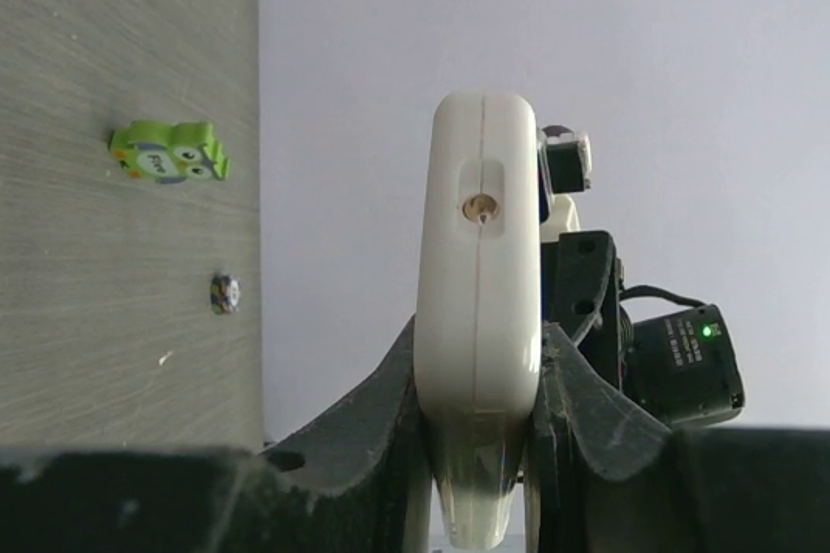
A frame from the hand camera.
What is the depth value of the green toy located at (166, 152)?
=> 47.0 cm
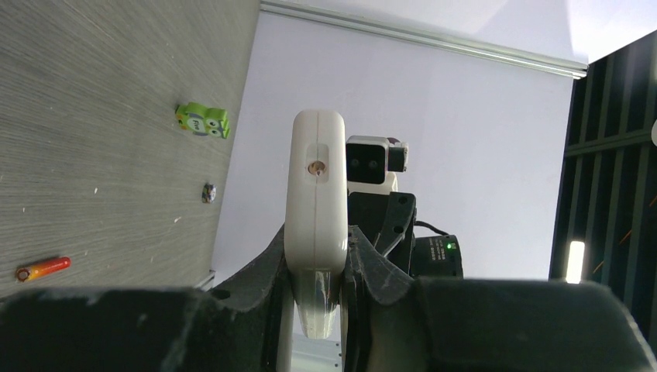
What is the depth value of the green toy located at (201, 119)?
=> 47.7 cm
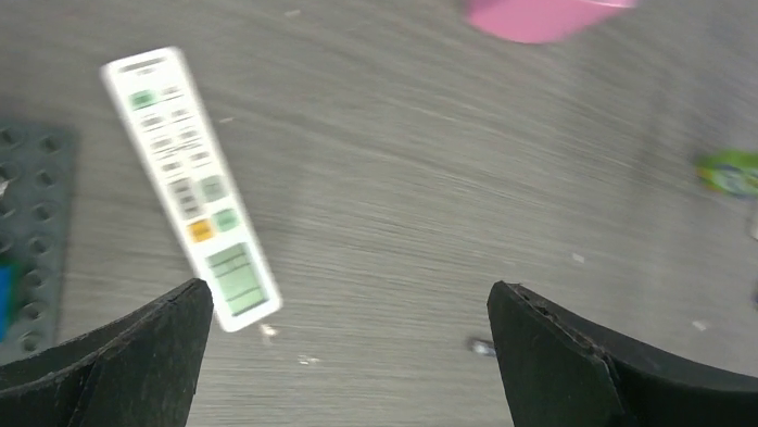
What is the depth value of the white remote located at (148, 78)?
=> 22.2 cm
